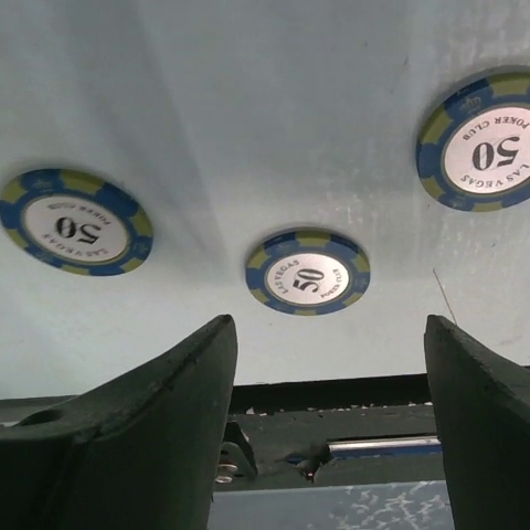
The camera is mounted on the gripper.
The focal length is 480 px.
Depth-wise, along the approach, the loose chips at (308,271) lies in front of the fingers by 1.4cm.
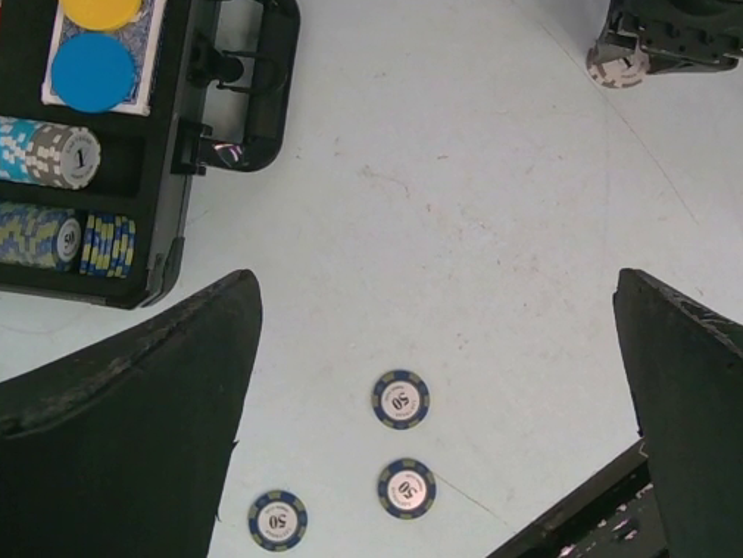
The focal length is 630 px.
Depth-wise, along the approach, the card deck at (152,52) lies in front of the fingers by 24.9cm.
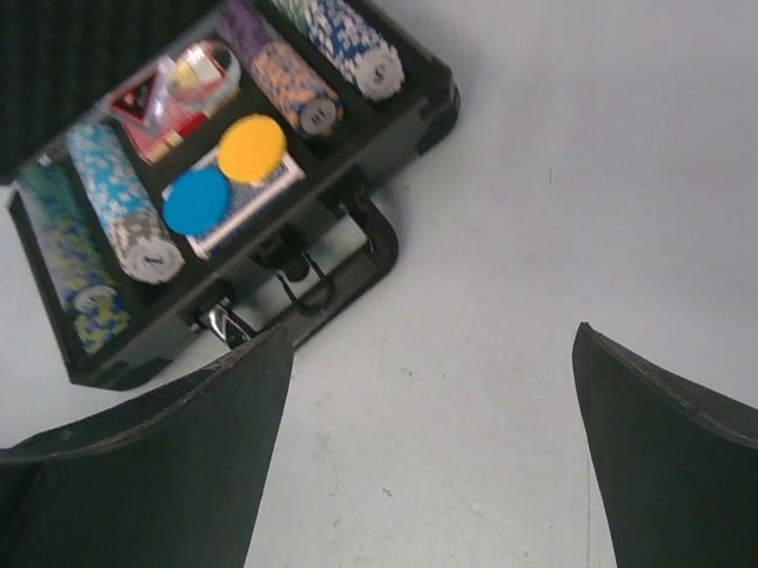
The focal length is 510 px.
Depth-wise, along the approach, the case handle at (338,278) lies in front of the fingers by 14.1cm.
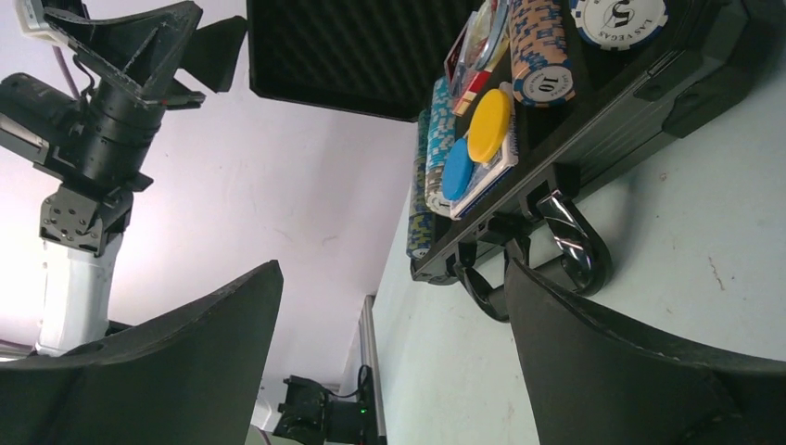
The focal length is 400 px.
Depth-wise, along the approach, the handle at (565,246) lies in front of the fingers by 4.6cm.
